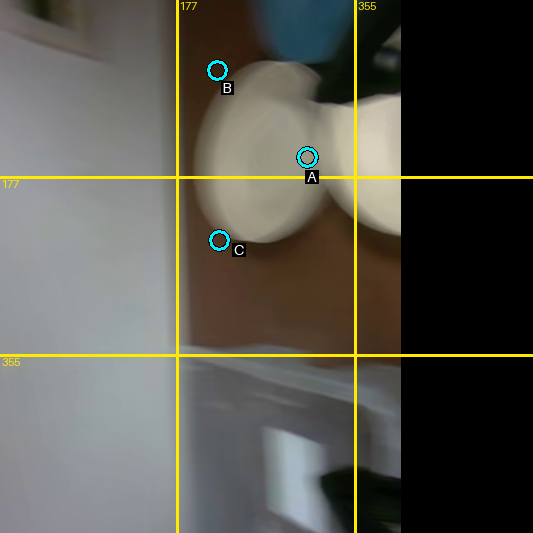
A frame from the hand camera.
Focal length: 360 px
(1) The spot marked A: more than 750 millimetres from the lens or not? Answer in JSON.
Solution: {"value": false}
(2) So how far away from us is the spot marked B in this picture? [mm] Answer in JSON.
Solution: {"value_mm": 581}
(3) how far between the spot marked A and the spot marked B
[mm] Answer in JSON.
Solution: {"value_mm": 241}
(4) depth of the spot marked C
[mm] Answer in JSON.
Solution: {"value_mm": 588}
